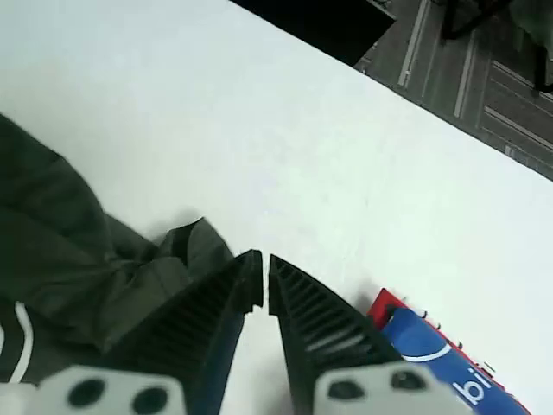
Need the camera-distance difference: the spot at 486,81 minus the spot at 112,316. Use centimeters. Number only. 119.4
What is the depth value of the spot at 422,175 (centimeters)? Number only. 37.3
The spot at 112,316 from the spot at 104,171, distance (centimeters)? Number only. 10.8
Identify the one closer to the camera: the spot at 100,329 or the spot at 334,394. spot at 334,394
